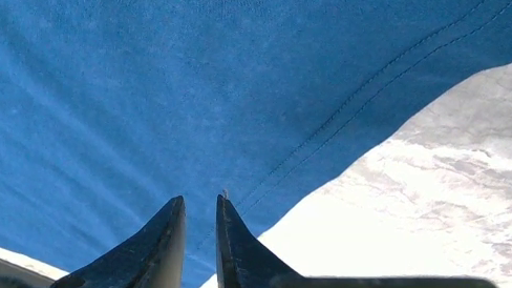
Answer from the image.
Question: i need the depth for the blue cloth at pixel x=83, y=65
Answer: 17.9 cm.

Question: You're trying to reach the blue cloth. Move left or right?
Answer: Left.

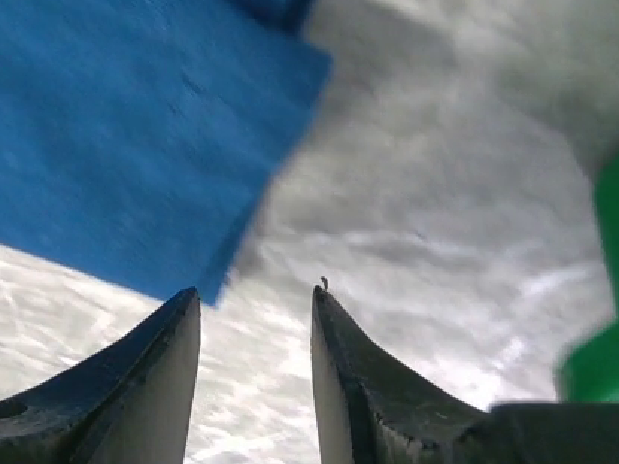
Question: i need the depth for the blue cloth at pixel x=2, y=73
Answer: 13.7 cm.

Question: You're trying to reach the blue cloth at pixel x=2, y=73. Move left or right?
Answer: Left.

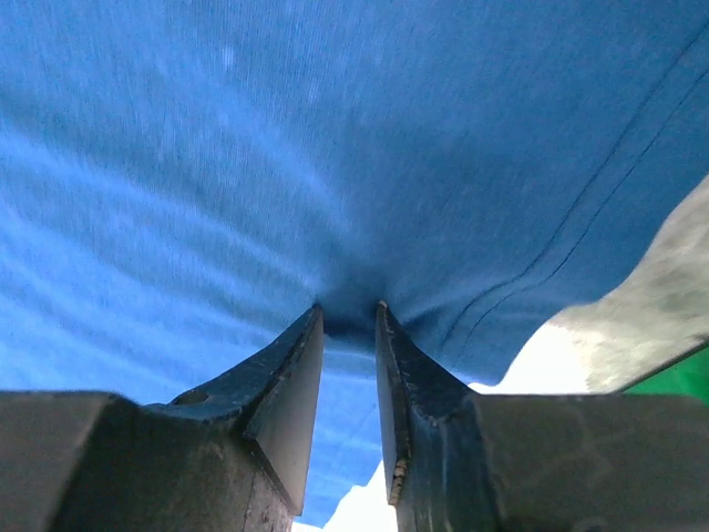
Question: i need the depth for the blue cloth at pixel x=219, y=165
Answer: 11.1 cm.

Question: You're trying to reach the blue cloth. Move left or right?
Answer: Left.

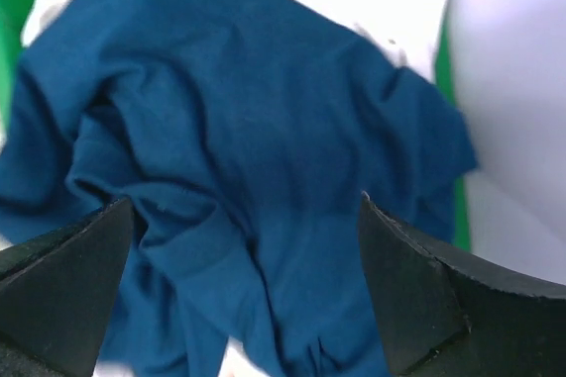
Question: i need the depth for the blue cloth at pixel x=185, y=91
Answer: 18.4 cm.

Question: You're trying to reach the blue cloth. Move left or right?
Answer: Left.

